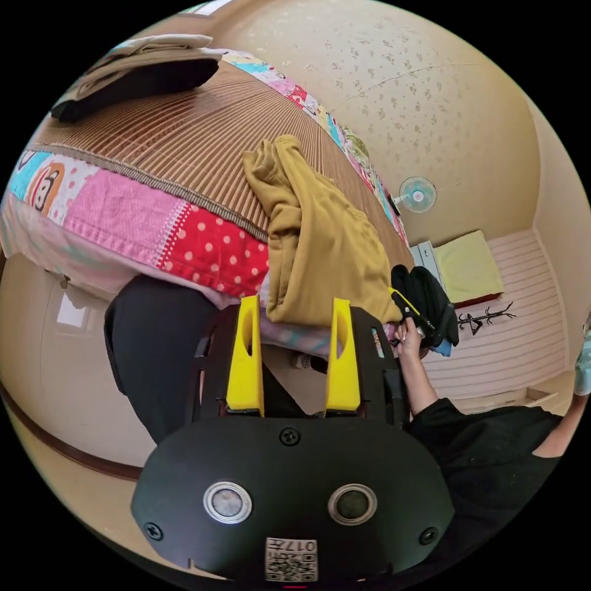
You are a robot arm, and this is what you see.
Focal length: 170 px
The point at [185, 172] is at a depth of fifteen centimetres.
Seen from the camera, the point at [372, 207] lies at a depth of eighty-two centimetres.
From the look of it, the point at [238, 201] is twenty centimetres from the camera.
From the lens, the point at [201, 325] is about seventeen centimetres away.
Relative to the camera, the point at [344, 410] sits at a depth of six centimetres.
Along the camera's viewing axis, the point at [433, 239] is two hundred eighteen centimetres out.
